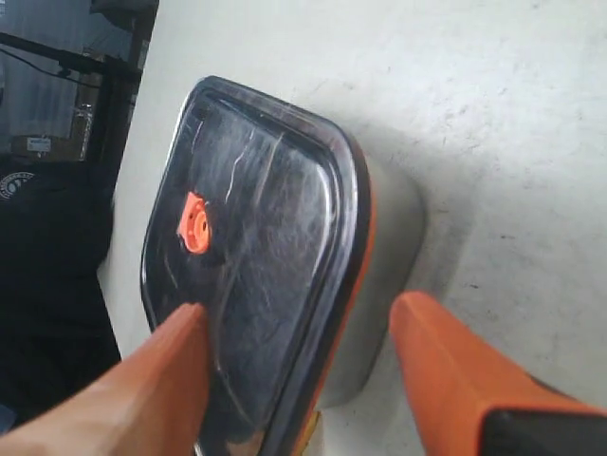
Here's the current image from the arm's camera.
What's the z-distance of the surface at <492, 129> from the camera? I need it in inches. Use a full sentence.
The surface at <492, 129> sits 7.7 in from the camera.
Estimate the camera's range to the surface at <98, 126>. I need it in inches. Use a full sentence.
The estimated depth of the surface at <98, 126> from the camera is 74.3 in.
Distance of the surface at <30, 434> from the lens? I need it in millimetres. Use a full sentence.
Seen from the camera, the surface at <30, 434> lies at a depth of 66 mm.
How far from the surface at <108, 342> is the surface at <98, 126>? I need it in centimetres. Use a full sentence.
The real-world distance between the surface at <98, 126> and the surface at <108, 342> is approximately 125.0 cm.
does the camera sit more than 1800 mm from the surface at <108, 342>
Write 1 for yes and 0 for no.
0
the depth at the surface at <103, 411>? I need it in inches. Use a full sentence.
In camera coordinates, the surface at <103, 411> has a depth of 2.8 in.
